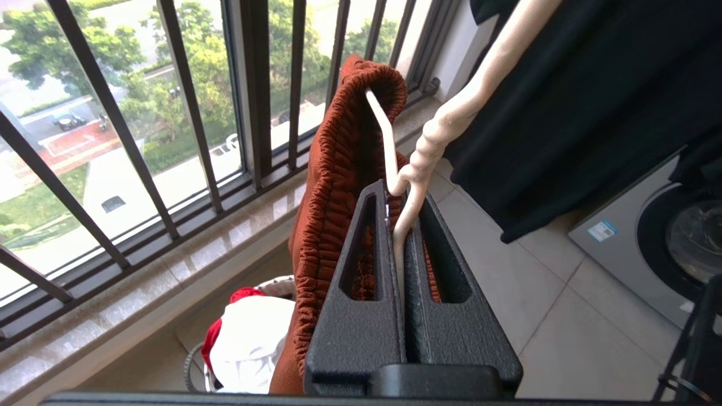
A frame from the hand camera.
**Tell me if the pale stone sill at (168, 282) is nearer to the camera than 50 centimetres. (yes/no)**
no

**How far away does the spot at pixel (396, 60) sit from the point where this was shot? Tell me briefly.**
114.6 centimetres, roughly.

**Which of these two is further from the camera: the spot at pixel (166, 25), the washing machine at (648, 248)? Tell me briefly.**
The washing machine at (648, 248) is the farther one.

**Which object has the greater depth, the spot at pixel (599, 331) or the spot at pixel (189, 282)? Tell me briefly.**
Probably the spot at pixel (599, 331).

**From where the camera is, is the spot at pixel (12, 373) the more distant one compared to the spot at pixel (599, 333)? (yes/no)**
no

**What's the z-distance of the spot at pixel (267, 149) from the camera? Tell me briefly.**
Roughly 86.3 centimetres.

